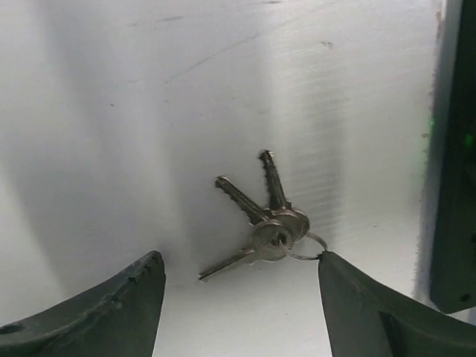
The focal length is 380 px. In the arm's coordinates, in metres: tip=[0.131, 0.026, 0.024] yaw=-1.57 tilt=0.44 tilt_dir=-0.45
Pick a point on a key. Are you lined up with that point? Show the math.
Key: at (269, 237)
Going straight down, the gripper lands at: (239, 251)
Gap right in the image: about 0.013 m
Gap up in the image: about 0.007 m
Image right, in the arm's axes = (cos(yaw), sin(yaw)) = (cos(-1.57), sin(-1.57)) = (0.001, -1.000)
Image up, in the arm's axes = (-sin(yaw), cos(yaw)) = (1.000, 0.001)
Move = gap right * image right + gap up * image up = 0.013 * (0.001, -1.000) + 0.007 * (1.000, 0.001) = (0.007, -0.013) m
Target = tip + move = (0.131, 0.026) + (0.007, -0.013) = (0.138, 0.013) m
Length of the move = sqrt(0.007^2 + (-0.013)^2) = 0.015 m
Lined up (within 0.02 m)? 0.015 < 0.02, so yes
